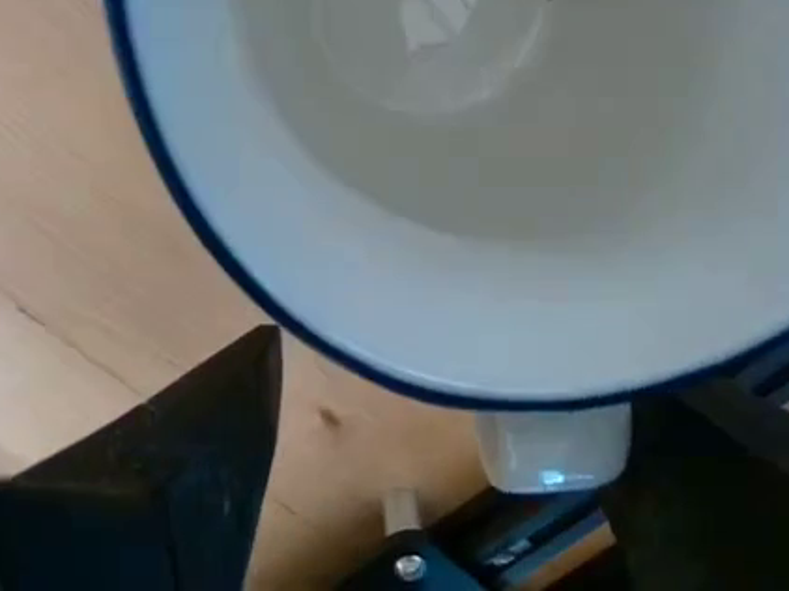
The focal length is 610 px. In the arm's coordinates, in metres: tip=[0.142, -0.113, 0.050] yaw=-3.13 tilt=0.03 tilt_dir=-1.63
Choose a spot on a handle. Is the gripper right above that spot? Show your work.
Handle: at (556, 451)
Spot straight below the gripper: (398, 243)
Offset right in the picture ≈ 0.013 m
Offset up in the picture ≈ 0.007 m, ignoring height (the point only appears below the landing spot because of the viewpoint)
Picture right, in the arm's axes = (cos(yaw), sin(yaw)) = (cos(-3.13), sin(-3.13)) = (-1.000, -0.012)
Picture up, in the arm's axes = (-sin(yaw), cos(yaw)) = (0.012, -1.000)
Move = offset right × picture right + offset up × picture up = 0.013 × (-1.000, -0.012) + 0.007 × (0.012, -1.000) = (-0.013, -0.007) m
New position = tip + move = (0.142, -0.113) + (-0.013, -0.007) = (0.129, -0.120) m
Length of the move = √((-0.013)² + (-0.007)²) = 0.015 m
Lined up (within 0.02 m)? 0.015 < 0.02, so yes
